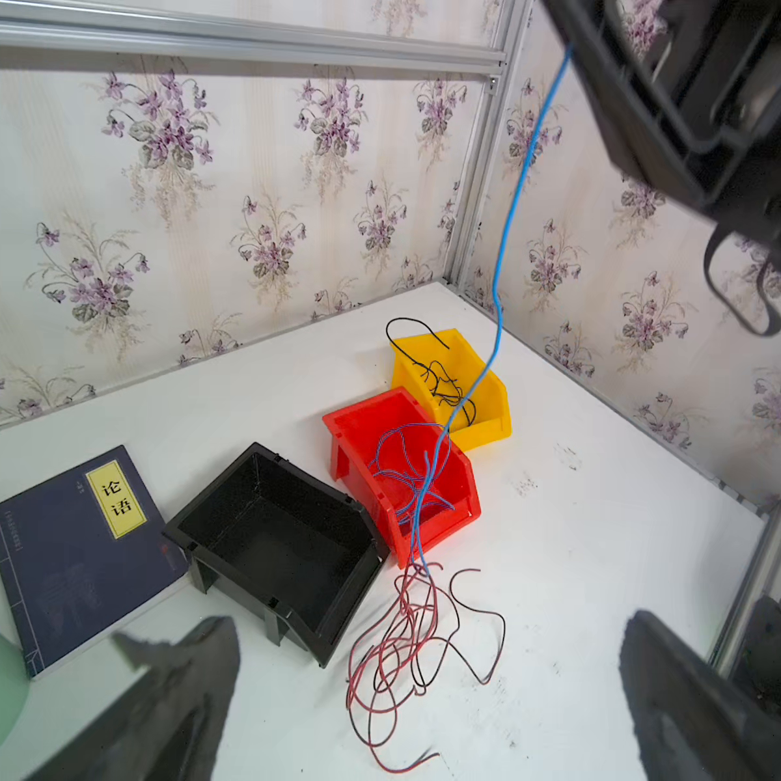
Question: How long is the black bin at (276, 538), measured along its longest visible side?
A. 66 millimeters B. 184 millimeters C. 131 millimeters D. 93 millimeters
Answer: B

